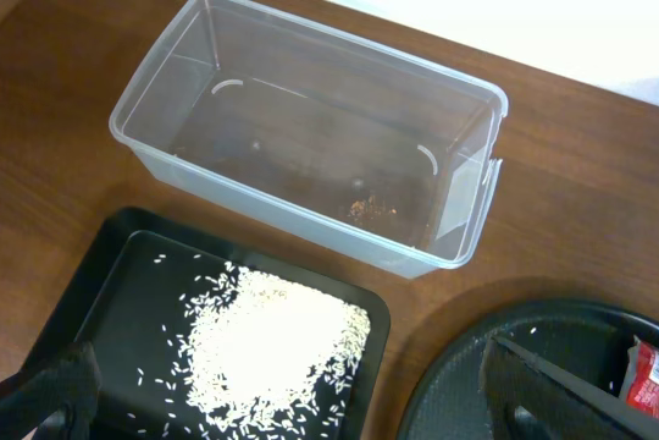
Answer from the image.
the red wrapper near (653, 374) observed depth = 35.0 cm.
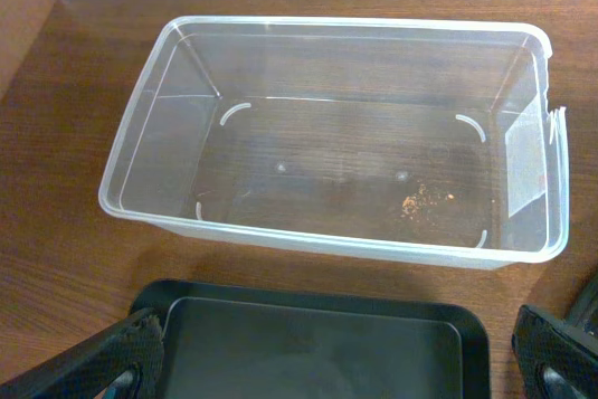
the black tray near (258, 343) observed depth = 29.9 cm.
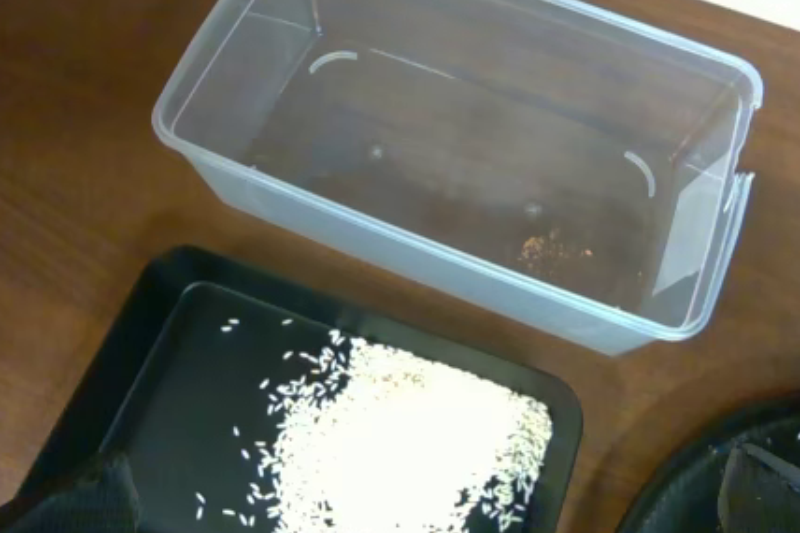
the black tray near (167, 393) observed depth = 37.1 cm.
